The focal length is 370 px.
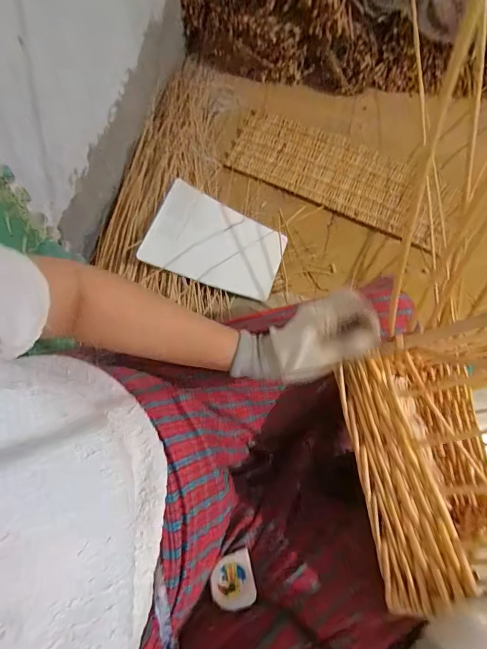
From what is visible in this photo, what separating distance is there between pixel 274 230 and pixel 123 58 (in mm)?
659

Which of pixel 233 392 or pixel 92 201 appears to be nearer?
pixel 233 392

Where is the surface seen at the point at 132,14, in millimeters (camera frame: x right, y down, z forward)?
(-269, -753, 896)

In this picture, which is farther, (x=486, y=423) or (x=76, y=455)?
(x=486, y=423)

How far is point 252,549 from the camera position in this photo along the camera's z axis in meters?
0.450

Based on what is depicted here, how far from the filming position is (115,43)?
1.005m

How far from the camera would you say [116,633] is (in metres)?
0.234

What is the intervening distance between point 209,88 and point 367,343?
1189 mm

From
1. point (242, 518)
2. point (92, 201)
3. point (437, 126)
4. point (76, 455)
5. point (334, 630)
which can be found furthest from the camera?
point (437, 126)

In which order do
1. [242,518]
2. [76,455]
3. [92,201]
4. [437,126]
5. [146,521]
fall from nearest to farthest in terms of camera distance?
1. [76,455]
2. [146,521]
3. [242,518]
4. [92,201]
5. [437,126]

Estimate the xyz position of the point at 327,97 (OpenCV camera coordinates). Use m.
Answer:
(0.273, -0.739, 1.204)

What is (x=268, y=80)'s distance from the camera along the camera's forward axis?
1197 millimetres

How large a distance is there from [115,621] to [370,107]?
1.392 meters

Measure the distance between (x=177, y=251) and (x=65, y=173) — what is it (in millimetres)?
285

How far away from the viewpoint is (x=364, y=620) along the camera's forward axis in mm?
390

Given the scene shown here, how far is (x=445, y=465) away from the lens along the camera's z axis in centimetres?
64.3

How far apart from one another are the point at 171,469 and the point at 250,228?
0.755 meters

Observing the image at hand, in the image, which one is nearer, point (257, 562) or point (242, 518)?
point (257, 562)

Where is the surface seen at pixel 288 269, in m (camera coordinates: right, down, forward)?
(0.123, -0.150, 1.008)

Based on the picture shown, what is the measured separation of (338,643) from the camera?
15.24 inches

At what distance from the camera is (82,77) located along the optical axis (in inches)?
45.17

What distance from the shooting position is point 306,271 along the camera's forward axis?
1.021 metres

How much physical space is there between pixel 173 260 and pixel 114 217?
0.210 m
